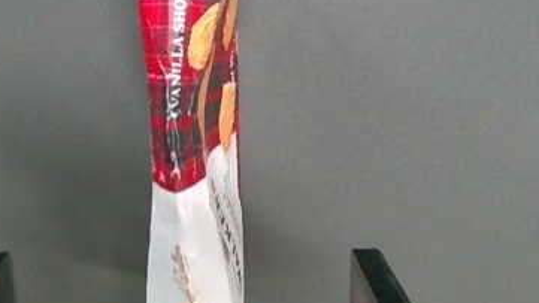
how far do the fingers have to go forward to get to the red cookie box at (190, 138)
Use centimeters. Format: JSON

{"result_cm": 6.3}

